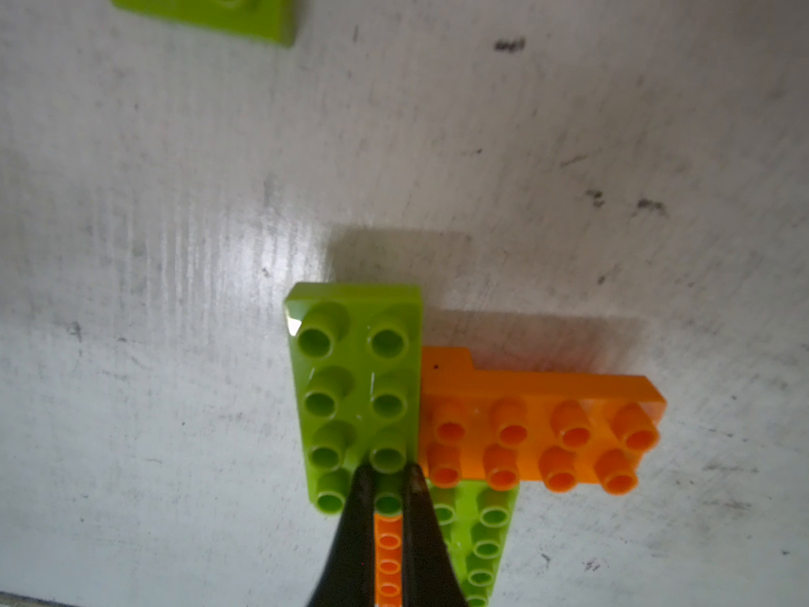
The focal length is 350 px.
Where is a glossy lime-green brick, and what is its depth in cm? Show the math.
Position in the image: (355, 326)
Endpoints: (297, 398), (418, 398)
Apparent size = 418 - 297 = 121 px
True size ≈ 2.9 cm
Depth = focal length × true size / apparent size = 350 × 2.9 / 121 = 8.4 cm
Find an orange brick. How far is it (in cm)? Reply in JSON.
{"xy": [566, 430], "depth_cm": 9.0}
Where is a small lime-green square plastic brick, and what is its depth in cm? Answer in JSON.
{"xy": [259, 14], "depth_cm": 6.6}
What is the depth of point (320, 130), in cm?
8.5
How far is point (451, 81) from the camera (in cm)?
8.1
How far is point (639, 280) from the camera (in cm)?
10.2
